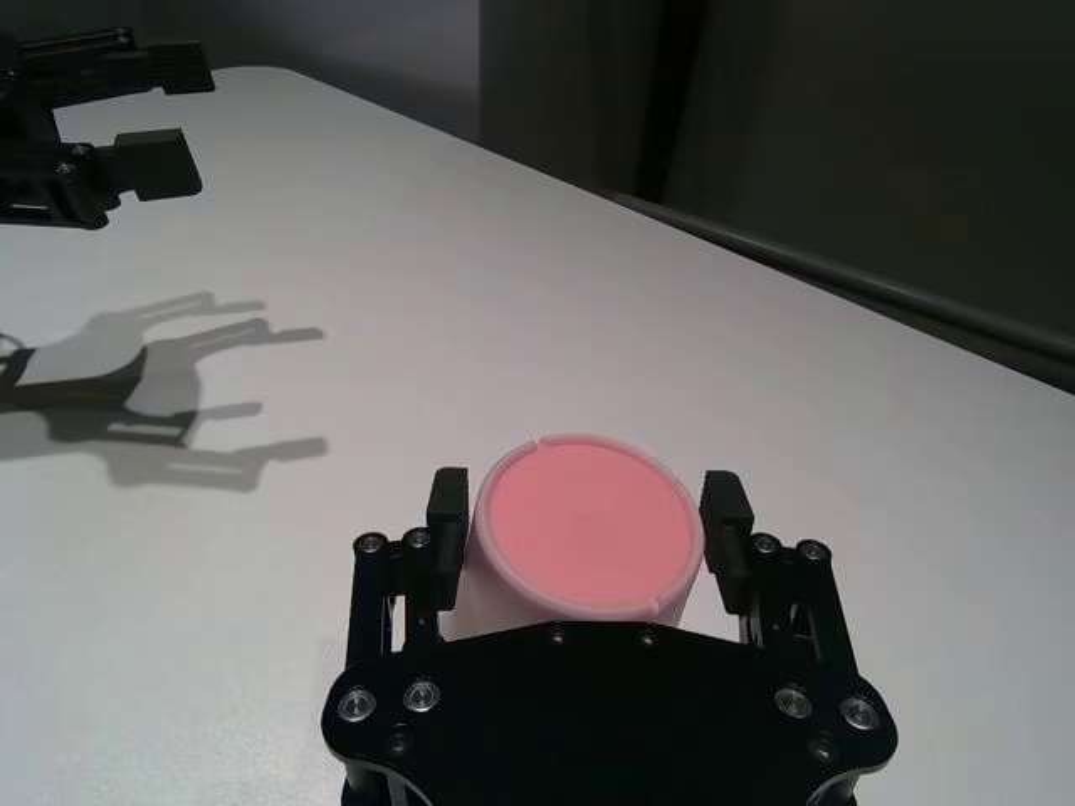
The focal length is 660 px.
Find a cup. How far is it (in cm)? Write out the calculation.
Pixel: (588, 538)
Opposite edges: (469, 538), (700, 525)
Apparent size = √((700 − 469)² + (538 − 525)²) = 231 px
True size ≈ 5.3 cm
Distance = focal length × true size / apparent size = 660 × 5.3 / 231 = 15.1 cm
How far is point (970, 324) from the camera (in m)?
0.62
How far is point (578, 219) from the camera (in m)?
0.45
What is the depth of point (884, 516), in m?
0.27
